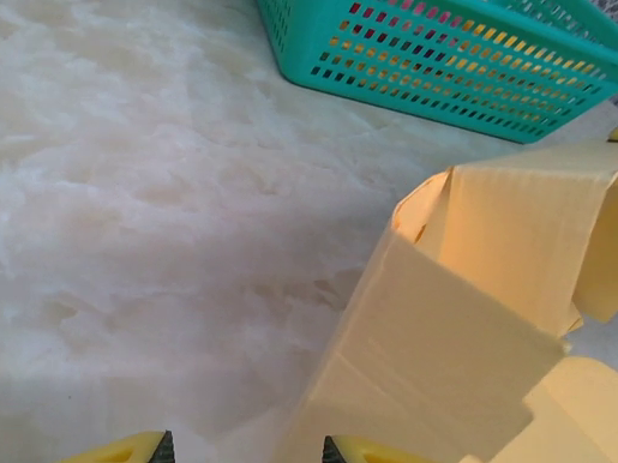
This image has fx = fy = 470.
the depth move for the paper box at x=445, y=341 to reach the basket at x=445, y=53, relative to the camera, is farther
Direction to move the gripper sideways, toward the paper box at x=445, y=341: right.
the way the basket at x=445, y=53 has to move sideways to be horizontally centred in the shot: left.
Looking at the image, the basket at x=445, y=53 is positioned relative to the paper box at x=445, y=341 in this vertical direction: up.
